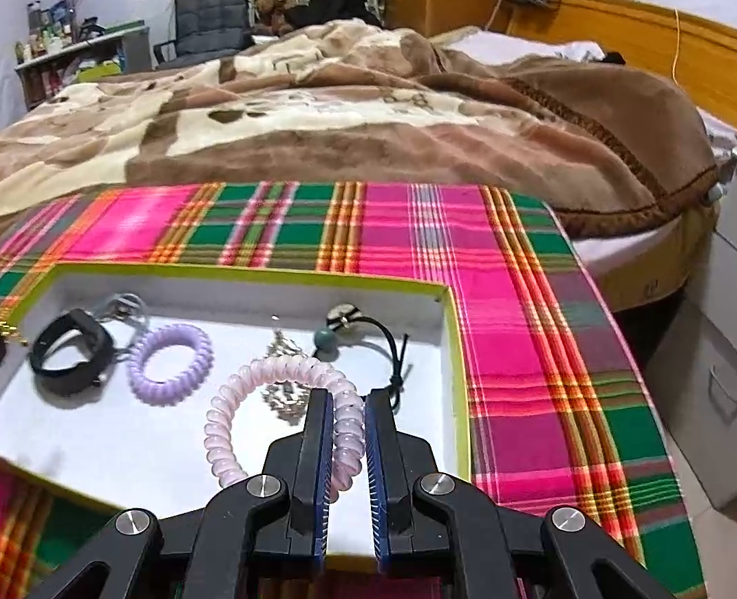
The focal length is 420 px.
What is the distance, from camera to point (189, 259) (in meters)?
0.308

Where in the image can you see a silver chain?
(286, 392)

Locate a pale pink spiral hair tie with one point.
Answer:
(232,401)

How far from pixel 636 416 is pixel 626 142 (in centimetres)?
62.7

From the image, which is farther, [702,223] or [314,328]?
[702,223]

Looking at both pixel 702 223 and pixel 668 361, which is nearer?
pixel 702 223

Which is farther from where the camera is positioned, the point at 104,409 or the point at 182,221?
the point at 182,221

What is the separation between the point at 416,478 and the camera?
7.9cm

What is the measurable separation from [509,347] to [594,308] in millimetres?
85

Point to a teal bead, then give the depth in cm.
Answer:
[325, 339], 23.1 cm

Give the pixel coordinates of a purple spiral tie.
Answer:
(169,365)

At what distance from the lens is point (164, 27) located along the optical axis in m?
1.950

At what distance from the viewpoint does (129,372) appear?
0.211 metres

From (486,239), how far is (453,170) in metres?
0.251

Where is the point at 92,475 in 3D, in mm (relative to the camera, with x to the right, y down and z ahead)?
(-136, 88, 164)

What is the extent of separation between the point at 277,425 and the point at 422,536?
5.62 inches

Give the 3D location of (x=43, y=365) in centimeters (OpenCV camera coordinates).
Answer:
(-20.6, 4.3, 20.9)

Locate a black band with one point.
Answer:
[69, 361]

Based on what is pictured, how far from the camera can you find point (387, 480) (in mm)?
77

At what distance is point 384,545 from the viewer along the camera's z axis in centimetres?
6.6

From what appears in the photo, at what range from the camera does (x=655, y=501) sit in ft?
0.525

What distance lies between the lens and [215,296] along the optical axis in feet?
0.824
